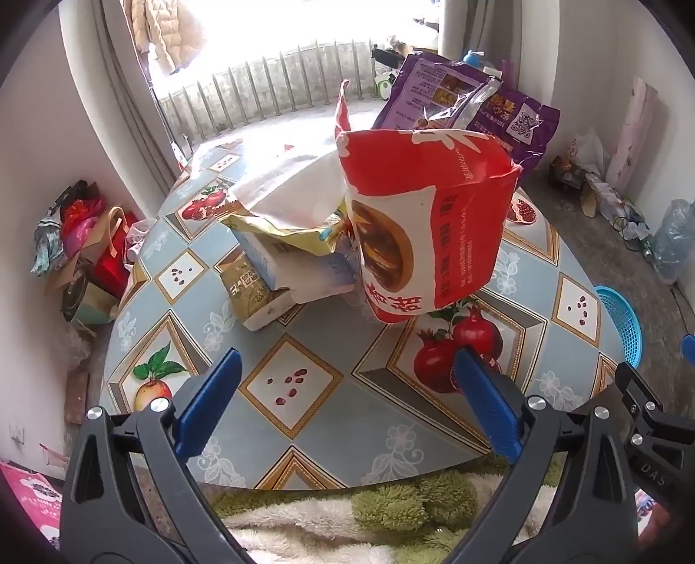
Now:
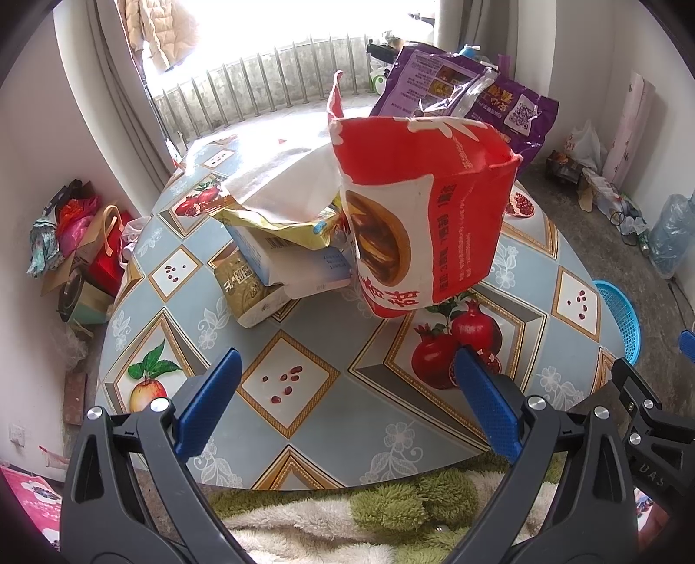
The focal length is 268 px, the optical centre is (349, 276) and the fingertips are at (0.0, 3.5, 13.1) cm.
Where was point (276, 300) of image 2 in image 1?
[281, 304]
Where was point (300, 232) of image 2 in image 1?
[307, 238]
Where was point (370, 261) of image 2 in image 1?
[374, 268]
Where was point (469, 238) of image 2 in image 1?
[470, 246]
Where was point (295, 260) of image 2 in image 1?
[301, 266]
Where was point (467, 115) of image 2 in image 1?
[470, 125]
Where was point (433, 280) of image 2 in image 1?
[435, 287]
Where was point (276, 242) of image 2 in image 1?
[282, 248]
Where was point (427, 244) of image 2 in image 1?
[429, 252]
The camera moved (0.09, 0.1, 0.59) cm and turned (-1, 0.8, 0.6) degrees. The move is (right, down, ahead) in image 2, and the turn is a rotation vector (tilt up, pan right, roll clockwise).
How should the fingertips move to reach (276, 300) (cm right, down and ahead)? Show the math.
Same point in image 1: (281, 304)
Lens distortion: small
With the camera's turn undone = (281, 304) rotated by (1, -0.8, -0.6) degrees = (277, 300)
Parallax in x = 277 − 276 = 1 px, too small to triangulate
Depth by eye ≈ 23.7 cm
Right of the camera ≈ -6.7 cm
Down from the camera ≈ 2.2 cm
Offset = (right, down, depth) − fingertips = (-6.7, 2.2, 23.7) − (0.0, 3.5, 13.1) = (-6.7, -1.3, 10.6) cm
Between the fingers? no
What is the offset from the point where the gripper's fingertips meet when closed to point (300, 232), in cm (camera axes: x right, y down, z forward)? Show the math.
Same point in image 1: (307, 238)
Lens distortion: small
With the camera's turn undone = (307, 238) rotated by (1, -0.8, -0.6) degrees = (303, 234)
Parallax in x = 303 − 300 = 3 px, too small to triangulate
Depth by eye ≈ 18.8 cm
Right of the camera = (x − centre x) × depth / focal length = (300 − 349) × 18.8 / 268 = -3.4 cm
Down from the camera = (y − centre y) × depth / focal length = (232 − 276) × 18.8 / 268 = -3.1 cm
Offset = (right, down, depth) − fingertips = (-3.4, -3.1, 18.8) − (0.0, 3.5, 13.1) = (-3.4, -6.6, 5.7) cm
Between the fingers? no
